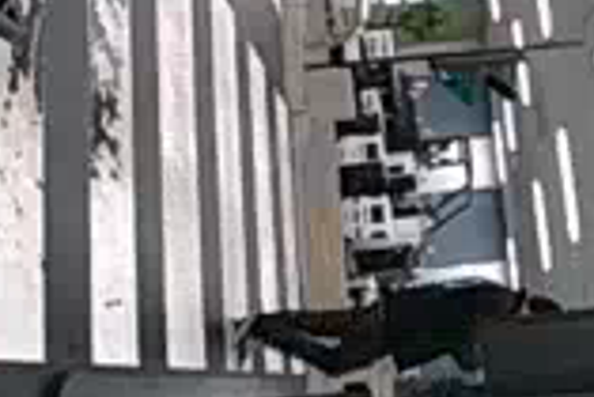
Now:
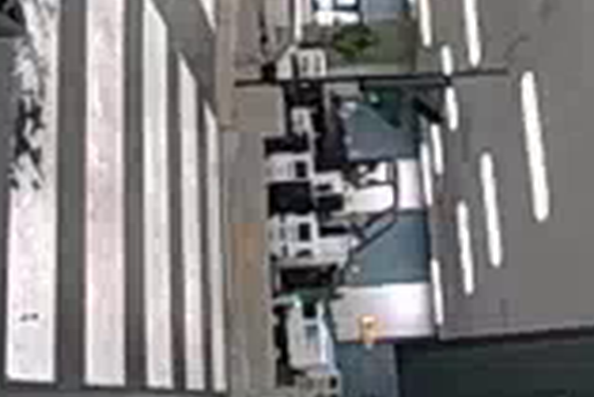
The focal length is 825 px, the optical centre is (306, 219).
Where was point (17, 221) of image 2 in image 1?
[97, 209]
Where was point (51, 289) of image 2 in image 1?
[132, 275]
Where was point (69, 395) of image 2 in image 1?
[155, 378]
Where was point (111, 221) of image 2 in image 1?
[187, 207]
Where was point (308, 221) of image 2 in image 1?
[381, 202]
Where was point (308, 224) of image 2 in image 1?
[381, 206]
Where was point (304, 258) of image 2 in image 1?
[378, 240]
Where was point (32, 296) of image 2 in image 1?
[114, 282]
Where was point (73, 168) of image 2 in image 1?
[149, 156]
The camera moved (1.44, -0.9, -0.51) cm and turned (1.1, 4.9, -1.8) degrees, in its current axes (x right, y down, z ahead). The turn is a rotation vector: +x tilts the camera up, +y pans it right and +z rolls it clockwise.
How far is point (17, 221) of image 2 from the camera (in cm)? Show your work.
Match in image 1: (97, 209)
Lens distortion: small
Without the rotation = (97, 209) rotated by (-1.1, -4.9, 1.8) degrees = (20, 217)
Disparity in y = 217 - 221 = -4 px, too small to triangulate
Depth by eye ≈ 263.8 cm
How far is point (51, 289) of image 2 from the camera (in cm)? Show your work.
Match in image 1: (132, 275)
Lens distortion: small
Without the rotation = (132, 275) rotated by (-1.1, -4.9, 1.8) degrees = (54, 286)
Disparity in x = 54 - 51 = 3 px, too small to triangulate
Depth by eye ≈ 286.3 cm
